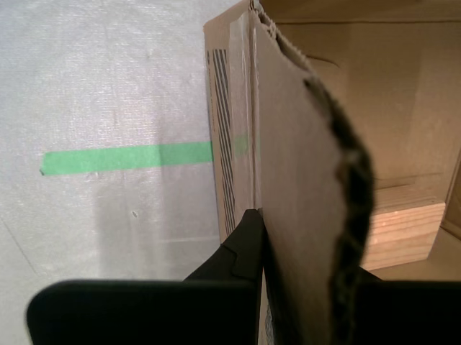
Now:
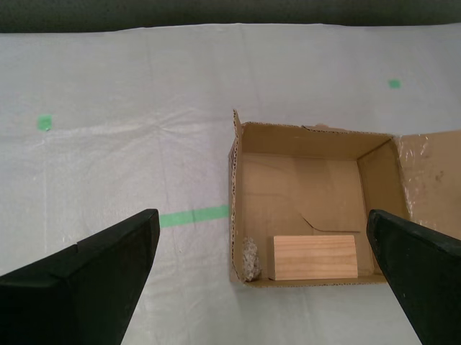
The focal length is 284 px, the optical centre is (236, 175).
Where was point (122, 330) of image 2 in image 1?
on the gripper
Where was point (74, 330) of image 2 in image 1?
on the gripper
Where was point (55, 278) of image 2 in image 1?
on the gripper
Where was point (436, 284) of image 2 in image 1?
on the gripper
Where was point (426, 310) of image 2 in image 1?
on the gripper
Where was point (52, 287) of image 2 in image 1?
on the gripper
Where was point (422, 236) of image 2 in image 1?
on the gripper
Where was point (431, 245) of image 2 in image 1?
on the gripper
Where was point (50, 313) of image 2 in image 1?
on the gripper
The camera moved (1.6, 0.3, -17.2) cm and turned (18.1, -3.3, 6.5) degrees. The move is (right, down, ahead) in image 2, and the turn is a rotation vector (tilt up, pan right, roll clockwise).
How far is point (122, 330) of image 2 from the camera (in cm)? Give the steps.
Same point in image 1: it moves with the camera, so can't triangulate
Estimated depth ≈ 8.1 cm
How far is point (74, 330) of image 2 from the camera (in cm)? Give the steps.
Same point in image 1: it moves with the camera, so can't triangulate
Estimated depth ≈ 6.0 cm
